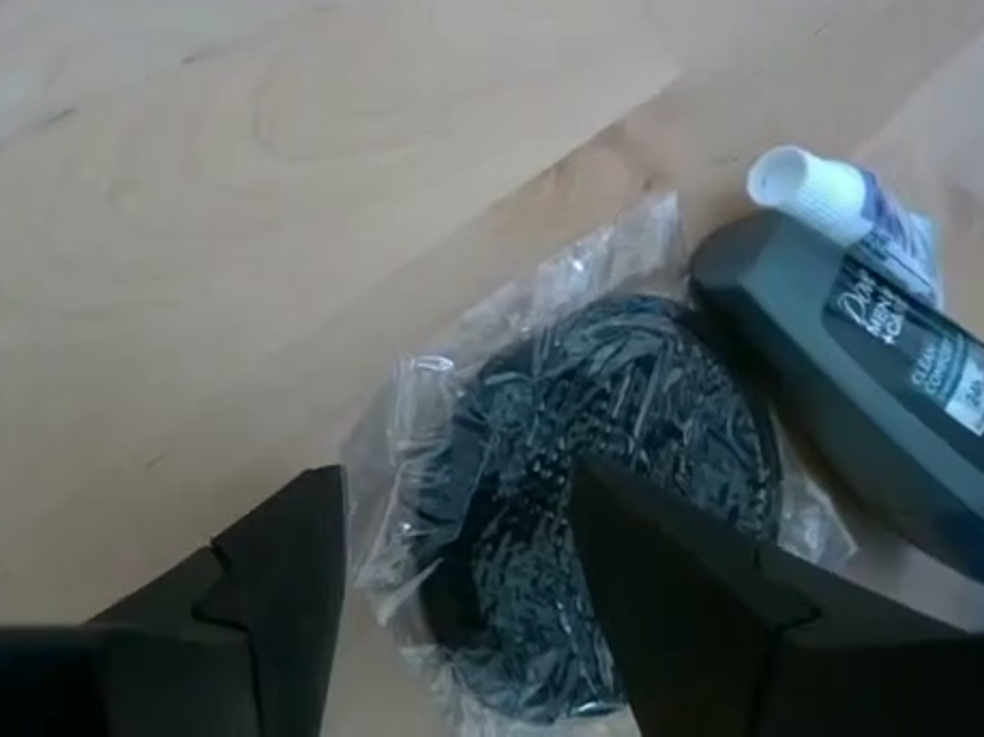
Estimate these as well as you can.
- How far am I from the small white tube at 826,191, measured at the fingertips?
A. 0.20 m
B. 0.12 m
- B.
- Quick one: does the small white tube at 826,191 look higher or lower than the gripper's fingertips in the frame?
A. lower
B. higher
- B.
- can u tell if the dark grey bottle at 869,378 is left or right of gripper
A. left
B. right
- B.
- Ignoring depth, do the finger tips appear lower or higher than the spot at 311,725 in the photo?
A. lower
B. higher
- B.
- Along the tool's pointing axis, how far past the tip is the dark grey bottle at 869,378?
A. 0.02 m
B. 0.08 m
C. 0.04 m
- C.
